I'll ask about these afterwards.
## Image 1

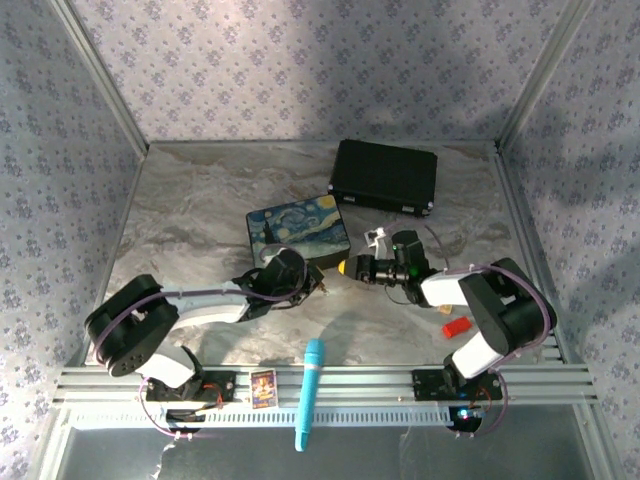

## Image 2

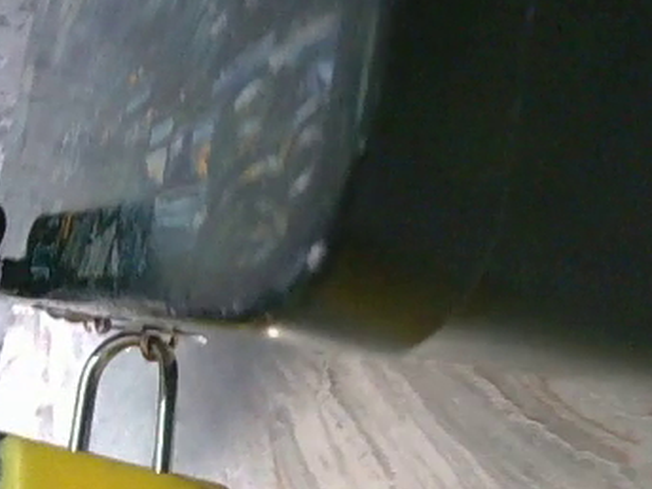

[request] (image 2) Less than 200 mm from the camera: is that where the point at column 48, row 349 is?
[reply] No.
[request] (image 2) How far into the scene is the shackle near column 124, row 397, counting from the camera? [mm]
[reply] 364
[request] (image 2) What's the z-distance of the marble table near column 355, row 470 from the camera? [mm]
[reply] 197
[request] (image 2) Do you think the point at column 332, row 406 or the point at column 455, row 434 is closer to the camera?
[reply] point at column 455, row 434
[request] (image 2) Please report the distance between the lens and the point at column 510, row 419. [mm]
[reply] 155
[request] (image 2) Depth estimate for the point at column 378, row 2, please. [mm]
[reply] 55
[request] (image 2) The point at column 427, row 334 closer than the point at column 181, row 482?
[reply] Yes.
